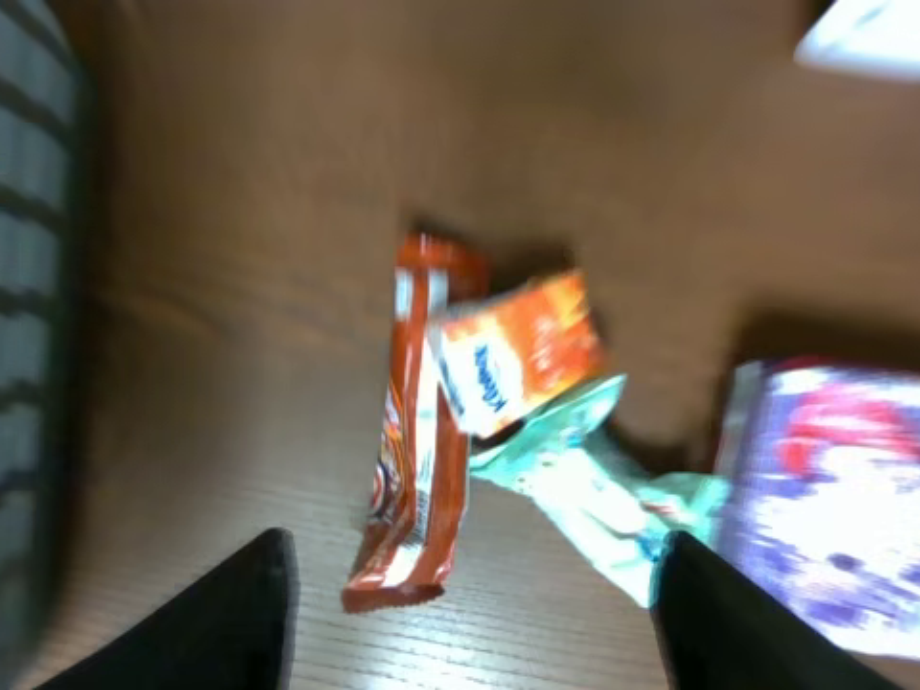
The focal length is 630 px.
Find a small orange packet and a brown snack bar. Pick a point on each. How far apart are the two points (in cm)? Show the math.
Small orange packet: at (514, 347), depth: about 26.4 cm
Brown snack bar: at (403, 564), depth: about 27.8 cm
Difference in the image plane: about 10.9 cm
Depth difference = 27.8 - 26.4 = 1.4 cm
Distance = sqrt(difference in the image plane^2 + depth difference^2) = sqrt(10.9^2 + 1.4^2) = 11.0 cm
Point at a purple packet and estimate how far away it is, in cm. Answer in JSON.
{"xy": [884, 460], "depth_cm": 25.9}
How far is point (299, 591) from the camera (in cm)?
31.0
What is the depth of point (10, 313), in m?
0.23
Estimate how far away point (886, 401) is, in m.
0.26
